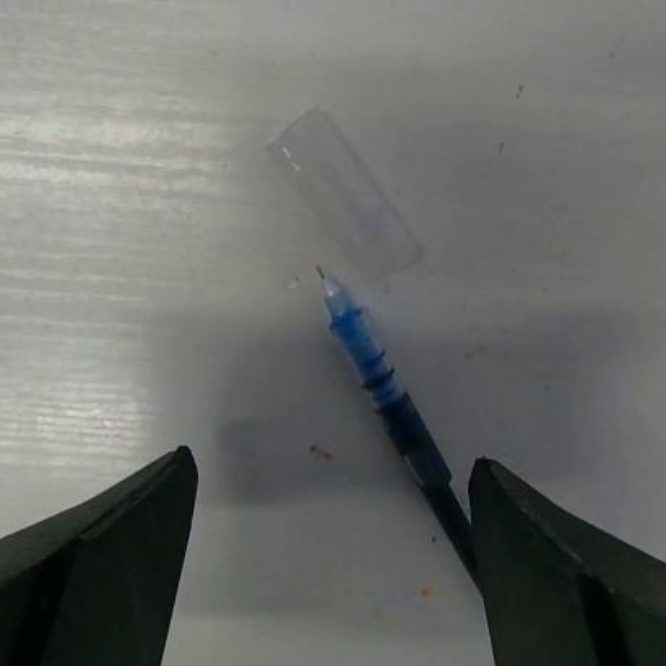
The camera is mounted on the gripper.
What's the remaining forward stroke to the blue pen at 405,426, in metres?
About 0.019 metres, forward only.
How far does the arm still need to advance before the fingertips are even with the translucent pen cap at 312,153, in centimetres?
5.6 centimetres more.
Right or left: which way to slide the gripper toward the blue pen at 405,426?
Pretty sure it's right.
